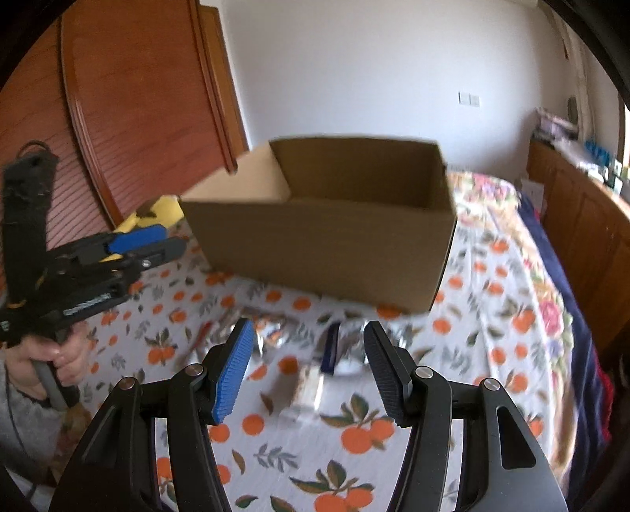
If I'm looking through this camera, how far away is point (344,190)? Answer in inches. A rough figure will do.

17 in.

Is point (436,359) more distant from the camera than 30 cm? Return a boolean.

False

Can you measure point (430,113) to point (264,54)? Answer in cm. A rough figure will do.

143 cm.

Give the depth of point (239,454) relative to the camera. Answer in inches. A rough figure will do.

6 in.

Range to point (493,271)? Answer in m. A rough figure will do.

0.25 m.

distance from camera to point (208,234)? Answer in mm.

283 mm.

